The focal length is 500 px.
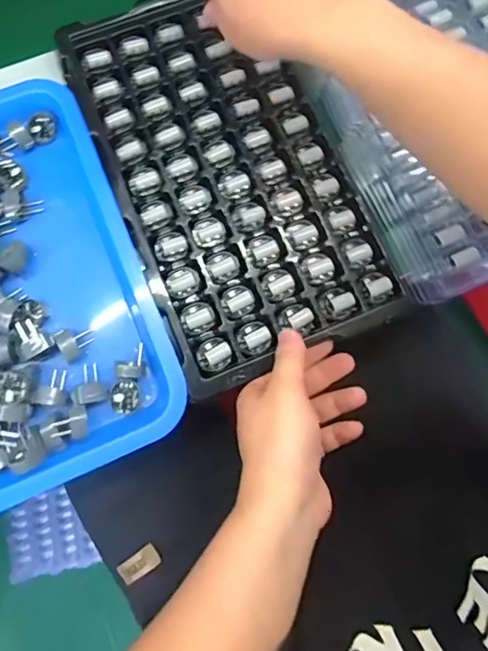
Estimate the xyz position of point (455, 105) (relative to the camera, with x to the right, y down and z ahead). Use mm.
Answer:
(128, -136, 298)

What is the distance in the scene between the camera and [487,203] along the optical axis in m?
0.34

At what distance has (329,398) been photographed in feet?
1.41

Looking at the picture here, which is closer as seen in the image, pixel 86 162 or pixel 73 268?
pixel 86 162

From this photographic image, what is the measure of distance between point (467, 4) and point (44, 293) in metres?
0.46

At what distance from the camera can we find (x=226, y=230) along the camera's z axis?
16.88 inches

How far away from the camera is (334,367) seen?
17.37 inches

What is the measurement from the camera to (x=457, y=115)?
0.987 feet

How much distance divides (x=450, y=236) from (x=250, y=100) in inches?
8.25

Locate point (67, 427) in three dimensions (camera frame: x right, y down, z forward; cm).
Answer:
(-14.0, 7.6, 40.5)

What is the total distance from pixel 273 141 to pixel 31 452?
32.9cm

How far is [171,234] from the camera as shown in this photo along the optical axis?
1.416ft

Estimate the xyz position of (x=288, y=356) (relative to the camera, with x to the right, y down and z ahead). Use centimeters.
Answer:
(3.1, 1.9, 38.8)

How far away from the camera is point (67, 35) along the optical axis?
404 millimetres

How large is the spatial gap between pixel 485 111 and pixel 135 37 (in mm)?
314

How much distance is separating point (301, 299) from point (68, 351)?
19.6 cm

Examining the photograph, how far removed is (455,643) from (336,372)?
183 mm

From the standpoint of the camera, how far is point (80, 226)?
0.44m

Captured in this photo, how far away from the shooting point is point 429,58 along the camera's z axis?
0.29 metres
